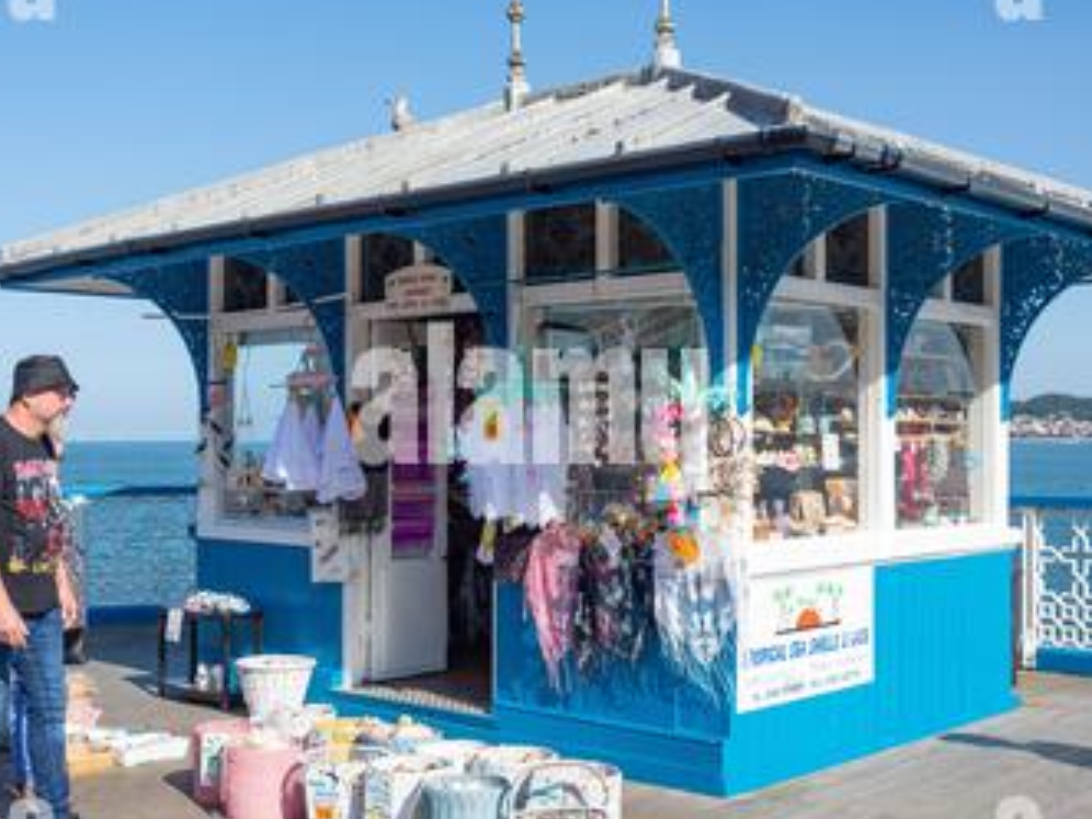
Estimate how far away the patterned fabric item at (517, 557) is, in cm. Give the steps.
Edge pixels: (521, 526), (503, 581)
True size ≈ 27.7 cm
Apparent size = √((521 - 503)² + (581 - 526)²) = 58 px
Focal length ≈ 1500 px
Depth = focal length × true size / apparent size = 1500 × 27.7 / 58 = 716.4 cm
